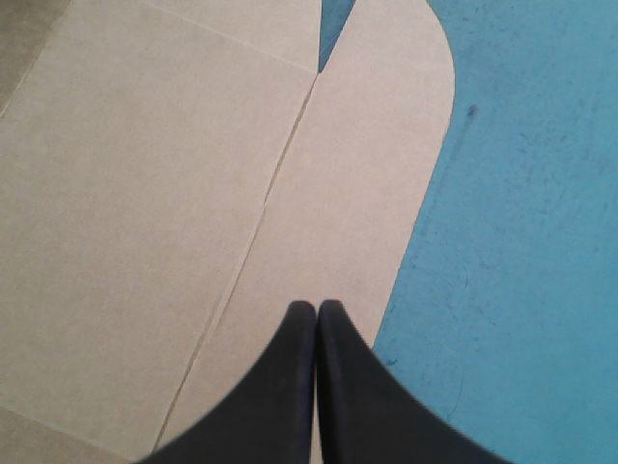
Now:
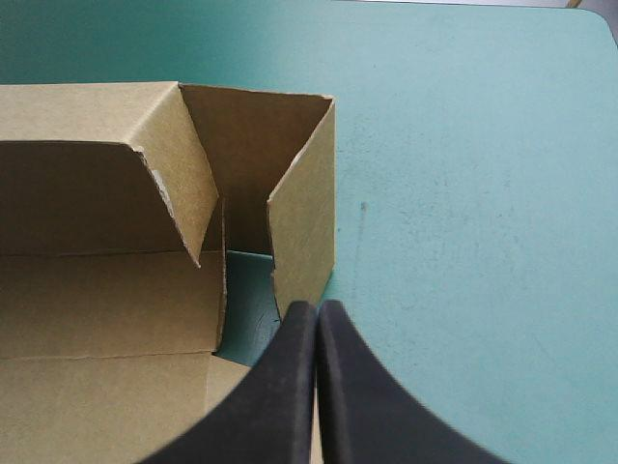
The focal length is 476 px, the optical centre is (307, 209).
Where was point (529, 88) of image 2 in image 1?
out of view
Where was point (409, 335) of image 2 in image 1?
[479, 302]
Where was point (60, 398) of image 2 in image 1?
[43, 260]
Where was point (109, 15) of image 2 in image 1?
out of view
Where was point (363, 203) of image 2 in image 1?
[473, 107]
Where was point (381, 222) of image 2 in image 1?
[489, 141]
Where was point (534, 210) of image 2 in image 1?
out of view
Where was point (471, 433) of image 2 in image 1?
[516, 437]
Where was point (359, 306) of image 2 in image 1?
[427, 247]
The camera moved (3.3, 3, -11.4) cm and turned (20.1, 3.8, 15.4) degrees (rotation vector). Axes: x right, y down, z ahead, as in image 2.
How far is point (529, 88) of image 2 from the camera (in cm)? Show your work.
Same point in image 1: out of view, so can't triangulate
Depth by eye ≈ 57.3 cm
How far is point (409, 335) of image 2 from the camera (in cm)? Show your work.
Same point in image 1: (479, 302)
Lens distortion: small
Without the rotation = (479, 302) rotated by (-20.1, -3.8, -15.4) degrees = (507, 436)
Shift in y = 436 − 335 = 101 px
Pixels from centre = 436 − 209 = 227 px
Depth = (focal length × move down − pixels from centre × move ahead) ÷ shift = (476 × 3 − 227 × (-11.4)) ÷ 101 = (1428 − (-2587.8)) ÷ 101 = 4015.8 ÷ 101 = 39.8 cm
